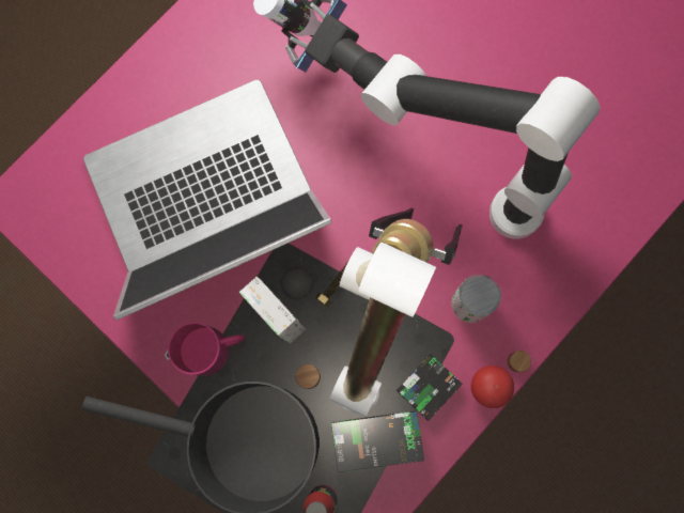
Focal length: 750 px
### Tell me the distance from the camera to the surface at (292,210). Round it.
roughly 126 cm

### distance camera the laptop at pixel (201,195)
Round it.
roughly 134 cm

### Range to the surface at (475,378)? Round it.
roughly 123 cm

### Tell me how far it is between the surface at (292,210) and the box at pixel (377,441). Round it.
roughly 40 cm

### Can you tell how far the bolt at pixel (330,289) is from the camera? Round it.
roughly 129 cm

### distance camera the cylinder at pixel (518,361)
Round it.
roughly 125 cm

